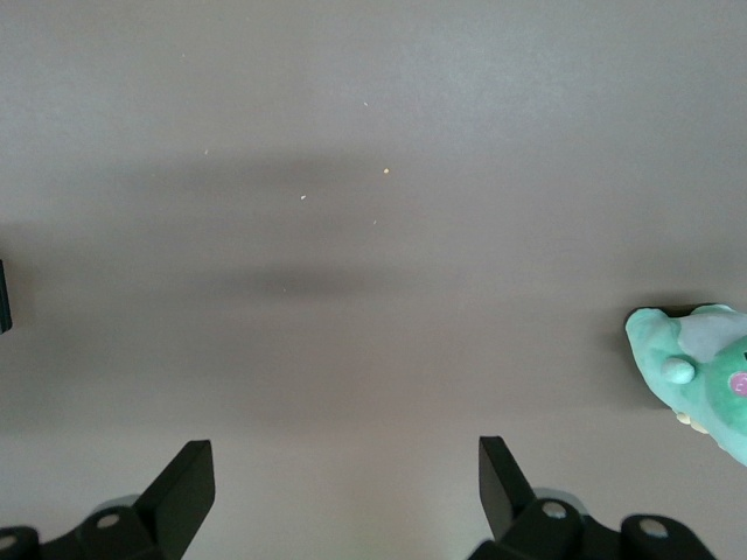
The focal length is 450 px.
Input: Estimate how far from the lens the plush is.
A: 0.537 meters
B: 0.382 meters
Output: B
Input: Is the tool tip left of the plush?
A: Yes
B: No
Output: A
